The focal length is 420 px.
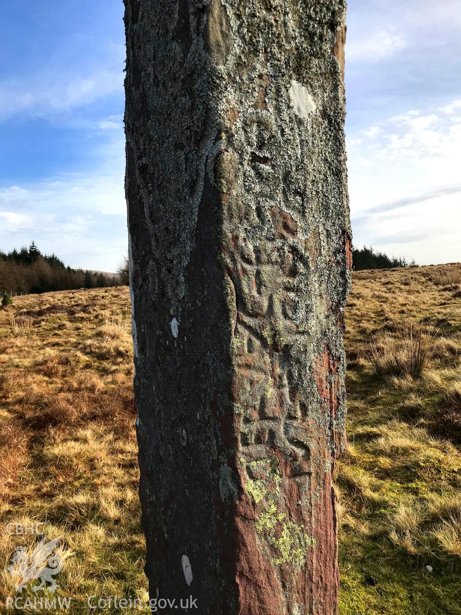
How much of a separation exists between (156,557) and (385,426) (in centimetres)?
331

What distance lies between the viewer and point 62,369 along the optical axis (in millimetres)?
7531

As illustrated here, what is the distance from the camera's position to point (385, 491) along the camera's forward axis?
3572 millimetres

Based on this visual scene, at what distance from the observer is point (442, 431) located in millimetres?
4324

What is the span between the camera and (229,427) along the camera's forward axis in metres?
1.50

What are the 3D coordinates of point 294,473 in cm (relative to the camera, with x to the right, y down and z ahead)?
(25, 65, 165)

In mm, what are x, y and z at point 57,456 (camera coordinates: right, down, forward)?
(-1853, 1598, 4500)

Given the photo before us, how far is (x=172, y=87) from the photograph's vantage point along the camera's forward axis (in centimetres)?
164

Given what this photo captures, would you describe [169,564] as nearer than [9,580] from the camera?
Yes

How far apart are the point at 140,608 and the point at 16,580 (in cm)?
88

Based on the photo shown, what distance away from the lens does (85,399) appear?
6062mm

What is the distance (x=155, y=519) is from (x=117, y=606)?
1134 mm

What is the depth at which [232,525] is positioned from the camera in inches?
59.4

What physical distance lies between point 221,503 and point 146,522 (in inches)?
33.6

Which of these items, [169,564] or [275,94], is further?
[169,564]

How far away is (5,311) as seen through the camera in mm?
14734

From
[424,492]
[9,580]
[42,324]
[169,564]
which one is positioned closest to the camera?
[169,564]

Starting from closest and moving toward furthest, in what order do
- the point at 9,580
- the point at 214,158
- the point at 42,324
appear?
the point at 214,158
the point at 9,580
the point at 42,324

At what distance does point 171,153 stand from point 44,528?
3.19m

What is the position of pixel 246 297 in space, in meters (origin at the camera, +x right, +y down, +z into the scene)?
(0.06, -0.03, 1.51)

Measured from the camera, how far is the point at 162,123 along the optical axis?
1.72 meters

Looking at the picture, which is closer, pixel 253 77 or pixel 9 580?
pixel 253 77

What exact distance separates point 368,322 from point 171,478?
28.7 feet
